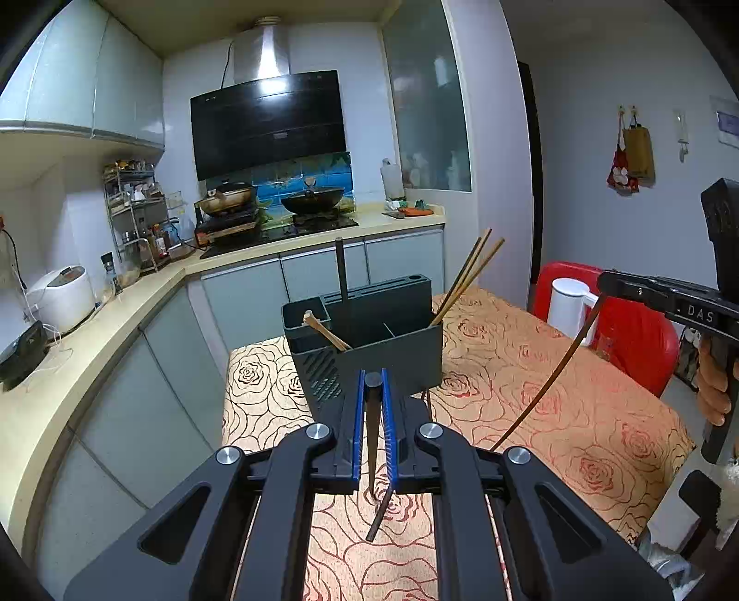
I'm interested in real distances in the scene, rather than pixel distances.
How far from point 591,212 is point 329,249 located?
1930 mm

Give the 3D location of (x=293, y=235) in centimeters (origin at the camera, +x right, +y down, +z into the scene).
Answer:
(-33.0, -31.2, 119.7)

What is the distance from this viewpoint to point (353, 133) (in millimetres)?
1488

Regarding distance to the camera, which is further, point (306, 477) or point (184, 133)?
point (184, 133)

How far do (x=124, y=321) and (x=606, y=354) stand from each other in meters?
1.41

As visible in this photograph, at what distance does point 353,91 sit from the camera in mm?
1371

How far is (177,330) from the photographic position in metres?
0.91

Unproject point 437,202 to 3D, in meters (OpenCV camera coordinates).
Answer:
(0.328, -0.500, 1.283)

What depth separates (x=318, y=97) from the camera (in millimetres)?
1244

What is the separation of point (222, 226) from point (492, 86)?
1.31 metres

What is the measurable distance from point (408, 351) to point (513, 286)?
1.00m

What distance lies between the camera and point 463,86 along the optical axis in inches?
31.04

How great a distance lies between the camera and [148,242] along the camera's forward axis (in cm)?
99.7

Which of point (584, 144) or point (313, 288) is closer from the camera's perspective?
point (313, 288)

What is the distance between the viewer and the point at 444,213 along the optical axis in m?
1.24

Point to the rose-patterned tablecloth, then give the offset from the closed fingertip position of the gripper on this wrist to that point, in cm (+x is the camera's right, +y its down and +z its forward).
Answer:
(578,416), offset (30.8, 12.7, 18.2)

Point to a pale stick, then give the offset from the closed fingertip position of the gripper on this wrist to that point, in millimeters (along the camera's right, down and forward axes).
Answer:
[326,331], offset (-48, -7, 192)

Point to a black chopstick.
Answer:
(342, 273)

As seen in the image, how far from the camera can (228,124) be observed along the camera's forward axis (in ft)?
3.85

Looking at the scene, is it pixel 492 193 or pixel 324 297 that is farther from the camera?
pixel 492 193

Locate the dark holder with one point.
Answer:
[370,342]
